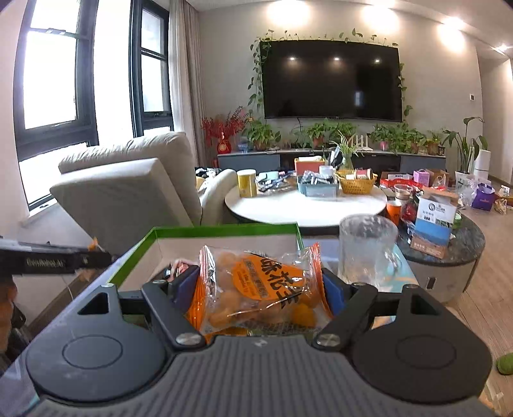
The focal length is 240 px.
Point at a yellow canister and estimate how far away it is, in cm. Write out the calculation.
Location: (246, 177)
Opposite edges: (246, 169), (247, 197)
Span in the image = sqrt((247 - 246)^2 + (197 - 169)^2) = 28 px
Physical span ≈ 12.7 cm
Distance = focal length * physical span / span in the image = 240 * 12.7 / 28 = 108.9 cm
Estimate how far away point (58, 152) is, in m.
1.032
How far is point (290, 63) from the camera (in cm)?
218.9
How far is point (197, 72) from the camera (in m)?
2.279
